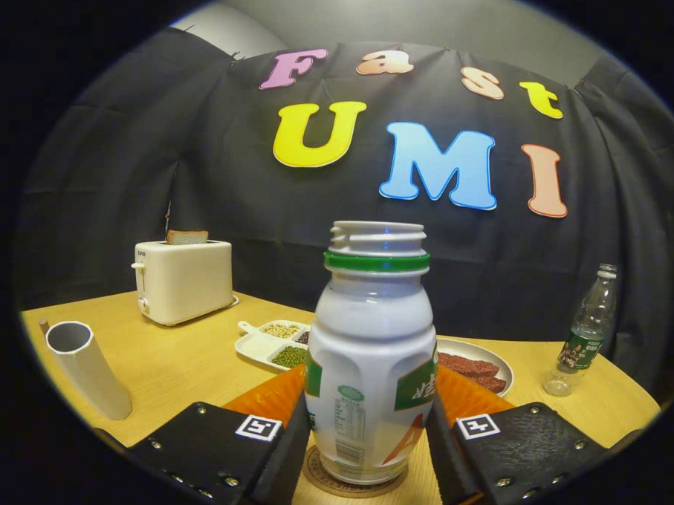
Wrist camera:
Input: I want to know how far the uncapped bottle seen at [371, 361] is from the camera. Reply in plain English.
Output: 7.5 cm or so.
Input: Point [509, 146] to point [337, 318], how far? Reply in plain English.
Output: They're about 78.3 cm apart.
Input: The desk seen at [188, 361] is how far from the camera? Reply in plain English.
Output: Its depth is about 26.9 cm.
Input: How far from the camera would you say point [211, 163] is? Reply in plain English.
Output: It's roughly 82.3 cm from the lens.
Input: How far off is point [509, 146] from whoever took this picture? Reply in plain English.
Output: It's about 53.0 cm away.
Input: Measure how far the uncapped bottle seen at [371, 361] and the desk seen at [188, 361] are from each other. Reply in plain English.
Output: Best guess: 32.9 cm.
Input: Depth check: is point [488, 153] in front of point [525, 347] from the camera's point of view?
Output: no
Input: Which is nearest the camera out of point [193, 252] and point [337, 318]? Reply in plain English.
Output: Point [337, 318].
